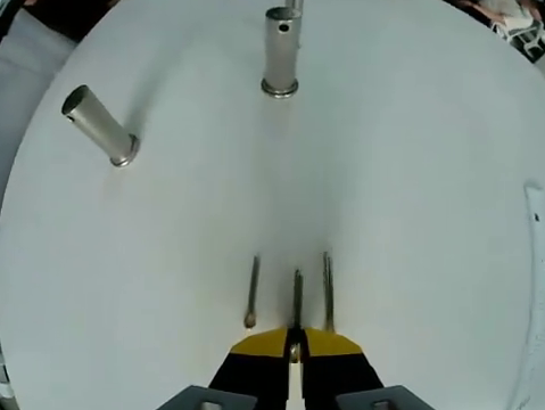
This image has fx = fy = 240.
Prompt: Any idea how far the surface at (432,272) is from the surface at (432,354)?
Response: ~57 mm.

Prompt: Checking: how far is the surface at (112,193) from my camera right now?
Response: ~137 mm.

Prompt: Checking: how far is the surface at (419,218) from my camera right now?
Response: ~135 mm.

